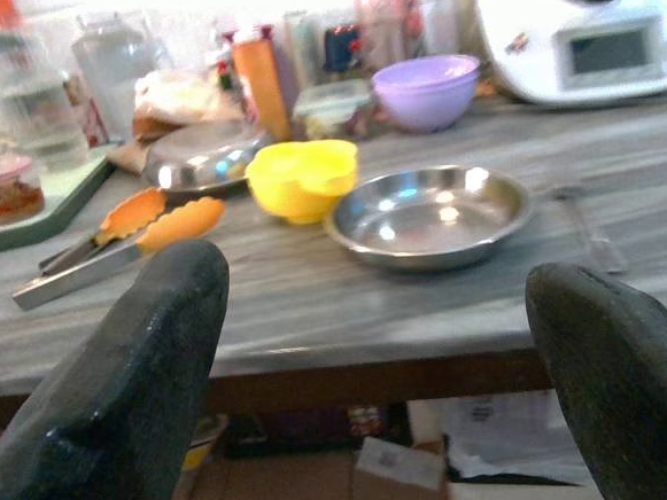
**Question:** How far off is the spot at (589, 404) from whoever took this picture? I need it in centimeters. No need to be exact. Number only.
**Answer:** 8

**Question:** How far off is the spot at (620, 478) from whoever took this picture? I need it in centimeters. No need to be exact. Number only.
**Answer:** 7

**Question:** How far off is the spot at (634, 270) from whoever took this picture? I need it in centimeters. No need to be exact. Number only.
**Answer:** 30

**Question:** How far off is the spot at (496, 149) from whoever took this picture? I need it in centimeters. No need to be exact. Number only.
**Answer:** 53

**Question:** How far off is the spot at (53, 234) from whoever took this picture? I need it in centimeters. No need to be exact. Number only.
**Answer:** 55

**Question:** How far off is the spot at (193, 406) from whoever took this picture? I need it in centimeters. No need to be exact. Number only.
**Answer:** 8

